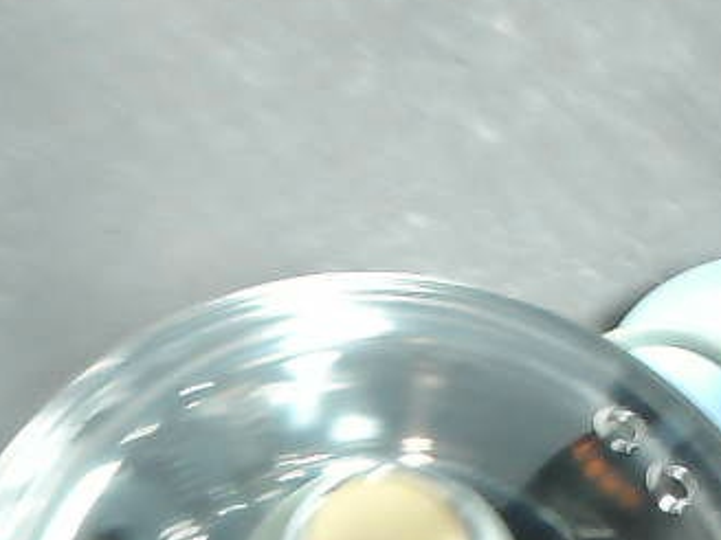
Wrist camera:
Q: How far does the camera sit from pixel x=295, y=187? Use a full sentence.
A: From the viewpoint of this photo, pixel x=295, y=187 is 547 millimeters away.
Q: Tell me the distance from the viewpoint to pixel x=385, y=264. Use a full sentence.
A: The distance between the lens and pixel x=385, y=264 is 516 millimeters.
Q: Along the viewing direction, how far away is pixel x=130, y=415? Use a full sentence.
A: Pixel x=130, y=415 appears at a camera distance of 314 millimeters.
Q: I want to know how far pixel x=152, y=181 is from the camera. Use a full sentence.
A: From where the picture was taken, pixel x=152, y=181 is about 552 millimeters away.
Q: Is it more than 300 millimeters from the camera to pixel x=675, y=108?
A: yes
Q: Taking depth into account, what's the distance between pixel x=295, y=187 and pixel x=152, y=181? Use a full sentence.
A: Measured point to point, pixel x=295, y=187 and pixel x=152, y=181 are 79 millimeters apart.
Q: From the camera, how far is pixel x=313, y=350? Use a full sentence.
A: From where the picture was taken, pixel x=313, y=350 is about 334 millimeters away.
